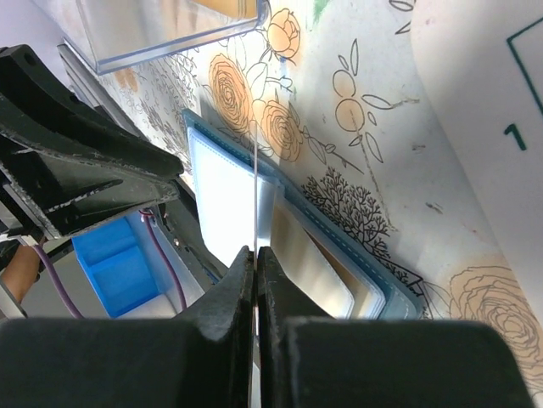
For my depth test, please say which of the surface at (34, 233) and the surface at (338, 90) is the farther object.
The surface at (34, 233) is further away.
What's the z-distance of the surface at (266, 161) from the camera in centimeters?
Approximately 17.7 centimeters.
quick check: the surface at (449, 248) or the surface at (283, 55) closer to cam?
It's the surface at (449, 248).
I want to know how far the surface at (283, 55) is from the surface at (72, 123). In centimeters, please.
About 15.5 centimeters, straight-line.
Guess how far the surface at (72, 123) is from the lens. In centimeters, please.
It's roughly 22.3 centimeters from the lens.
Estimate how far from the lens the surface at (185, 191) is. In centimeters, please.
Close to 33.1 centimeters.
